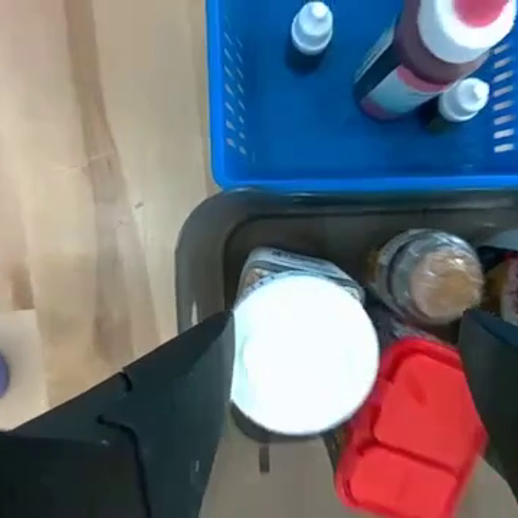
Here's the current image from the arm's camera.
What's the left-right and up-down distance between where the gripper is pointing and the white cap at (305, 354)?
Answer:
Left by 0.5 in, down by 0.6 in.
Align with the bottle at (311, 26): left or right?
Answer:
Left.
up/down in my cam frame to face the bottle at (311, 26)
Answer:
Up.
